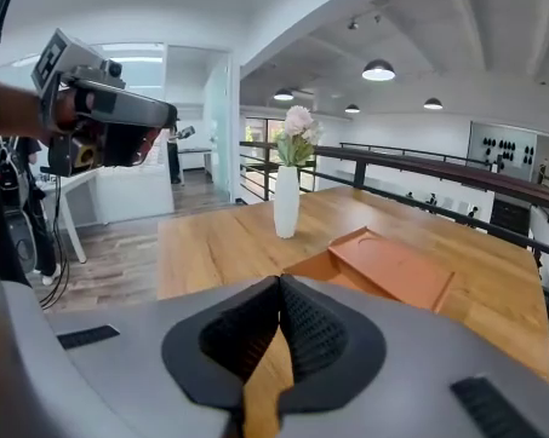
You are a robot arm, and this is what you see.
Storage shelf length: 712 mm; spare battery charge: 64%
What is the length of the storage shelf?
The storage shelf is 712 mm long.
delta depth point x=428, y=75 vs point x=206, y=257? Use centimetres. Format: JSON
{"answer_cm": 302.6}
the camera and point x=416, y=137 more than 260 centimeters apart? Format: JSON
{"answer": true}
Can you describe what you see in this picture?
My gripper is facing a wooden table with a white vase of flowers and an open orange box on it, in a bright white room with dark railings and hanging lamps.
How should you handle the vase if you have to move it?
Grip it gently and keep it upright.
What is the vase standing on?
The vase is standing on the wooden table.
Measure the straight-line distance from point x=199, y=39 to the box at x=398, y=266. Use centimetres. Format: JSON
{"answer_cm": 349.9}
